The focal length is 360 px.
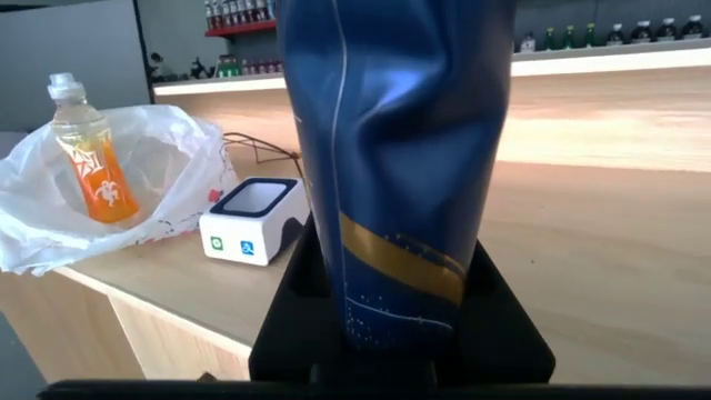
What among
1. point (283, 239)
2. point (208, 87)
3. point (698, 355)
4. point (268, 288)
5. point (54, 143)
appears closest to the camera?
point (698, 355)

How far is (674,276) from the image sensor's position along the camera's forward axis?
31.7 cm

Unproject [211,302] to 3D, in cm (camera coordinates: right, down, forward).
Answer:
(-14.6, 10.5, 37.0)

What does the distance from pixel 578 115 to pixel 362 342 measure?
0.548 metres

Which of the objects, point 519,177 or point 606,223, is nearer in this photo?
point 606,223

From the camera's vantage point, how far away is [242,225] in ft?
1.343

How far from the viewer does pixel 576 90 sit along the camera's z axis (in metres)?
0.483

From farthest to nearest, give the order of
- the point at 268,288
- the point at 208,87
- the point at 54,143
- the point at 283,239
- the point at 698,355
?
the point at 208,87 → the point at 54,143 → the point at 283,239 → the point at 268,288 → the point at 698,355

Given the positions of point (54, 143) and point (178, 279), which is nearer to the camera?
point (178, 279)

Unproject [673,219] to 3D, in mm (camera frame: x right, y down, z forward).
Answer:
(350, 21, 389)

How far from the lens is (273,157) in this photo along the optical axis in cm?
80.1

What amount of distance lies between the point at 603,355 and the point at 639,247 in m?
0.160

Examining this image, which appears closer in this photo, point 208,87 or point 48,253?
point 48,253

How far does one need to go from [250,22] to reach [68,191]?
182.0cm

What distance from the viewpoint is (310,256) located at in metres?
0.091

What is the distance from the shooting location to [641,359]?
25.1 centimetres

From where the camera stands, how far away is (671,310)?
0.285 m

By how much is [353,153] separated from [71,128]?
596 mm

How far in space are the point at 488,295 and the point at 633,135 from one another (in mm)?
533

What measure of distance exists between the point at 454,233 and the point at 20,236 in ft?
1.813

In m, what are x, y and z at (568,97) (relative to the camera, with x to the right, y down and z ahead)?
(0.295, -0.142, 0.491)

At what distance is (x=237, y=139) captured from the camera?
0.909 metres

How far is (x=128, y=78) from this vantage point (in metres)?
0.852
